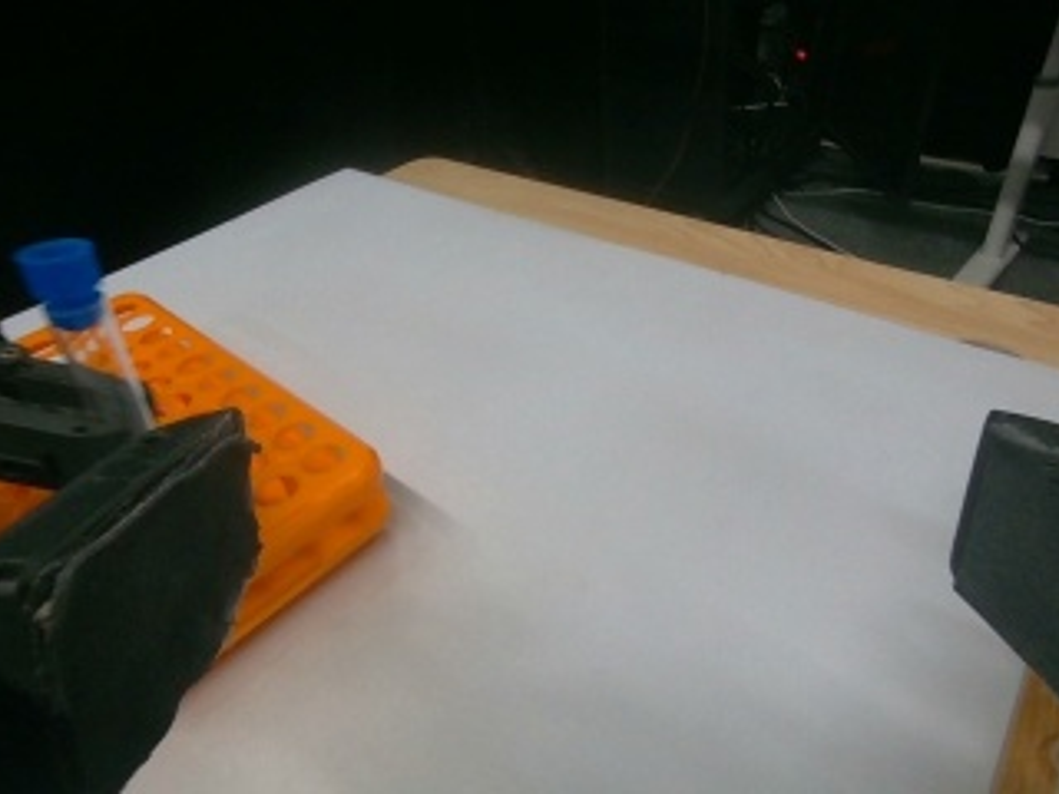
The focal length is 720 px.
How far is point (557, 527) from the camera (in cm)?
31.1
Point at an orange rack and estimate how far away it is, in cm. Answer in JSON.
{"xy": [316, 471], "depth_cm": 29.6}
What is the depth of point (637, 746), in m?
0.234
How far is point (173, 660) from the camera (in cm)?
7.2
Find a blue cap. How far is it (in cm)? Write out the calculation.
Pixel: (57, 266)
Edge pixels: (52, 243), (73, 329)
Size in pixels = sqrt((73 - 52)^2 + (329 - 243)^2) = 89 px
Actual size ≈ 2.2 cm
Distance from the camera = focal length * actual size / size in pixels = 720 * 2.2 / 89 = 17.8 cm
